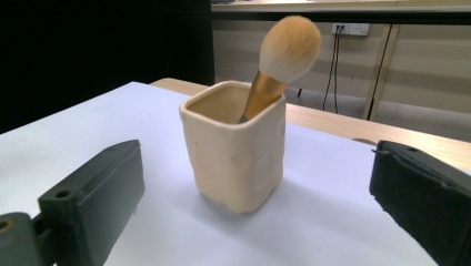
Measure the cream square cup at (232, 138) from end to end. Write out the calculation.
Real span ~ 13.4 cm
Endpoints: (232, 81), (232, 210)
Apparent span = 210 - 81 = 129 px
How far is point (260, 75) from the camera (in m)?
0.213
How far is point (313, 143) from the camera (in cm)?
33.5
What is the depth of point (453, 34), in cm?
102.3
